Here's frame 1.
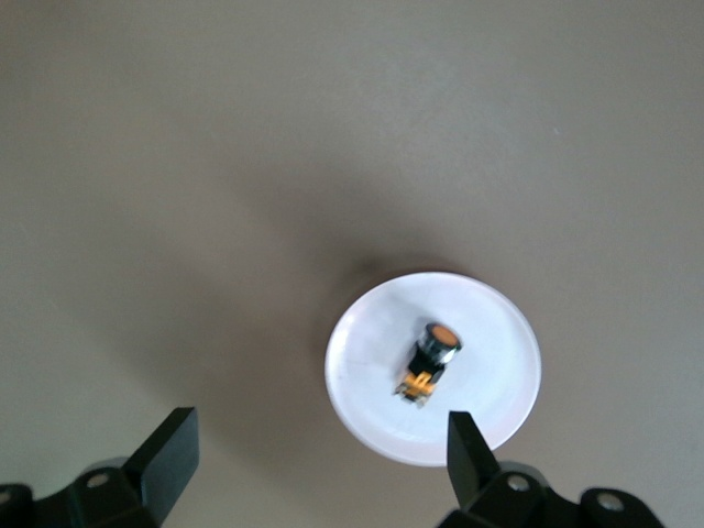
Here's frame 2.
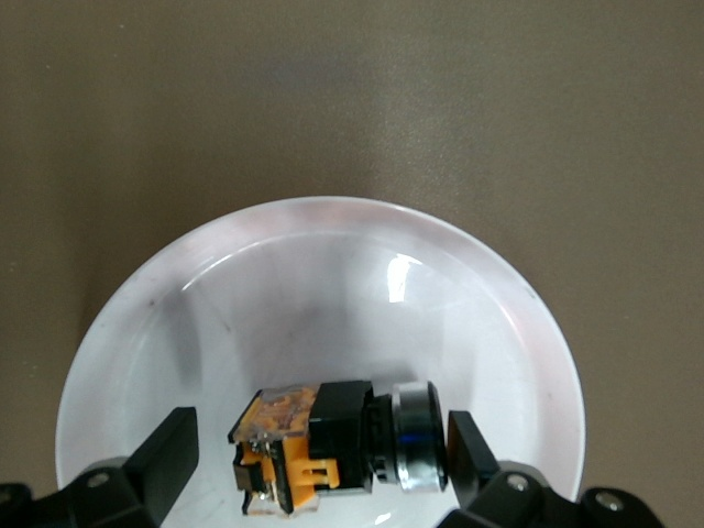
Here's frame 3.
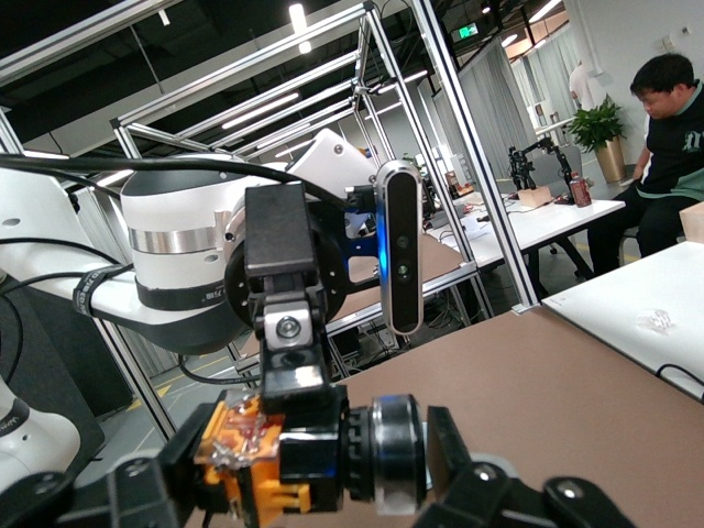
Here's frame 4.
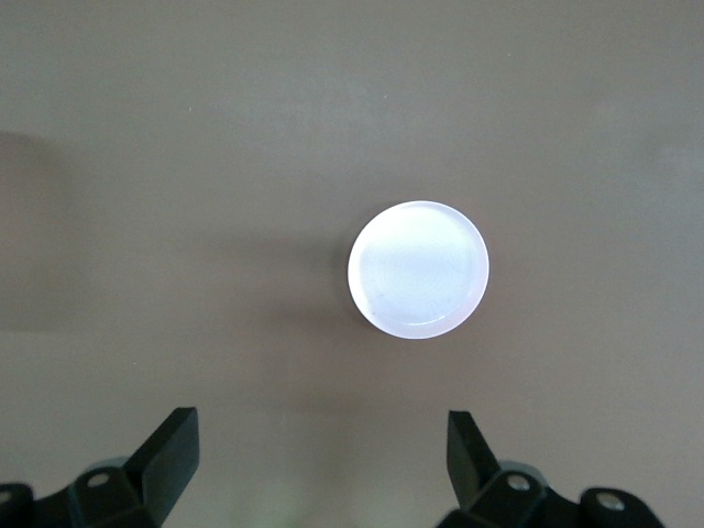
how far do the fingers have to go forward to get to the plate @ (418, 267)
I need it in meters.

0.408 m.

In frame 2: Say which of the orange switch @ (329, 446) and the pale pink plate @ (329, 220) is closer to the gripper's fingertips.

The orange switch.

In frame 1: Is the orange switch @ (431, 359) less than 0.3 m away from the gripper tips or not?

Yep.

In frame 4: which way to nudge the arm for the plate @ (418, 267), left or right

Right.

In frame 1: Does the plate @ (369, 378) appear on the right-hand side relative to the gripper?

Yep.

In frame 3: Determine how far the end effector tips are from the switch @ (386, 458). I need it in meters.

0.047 m.

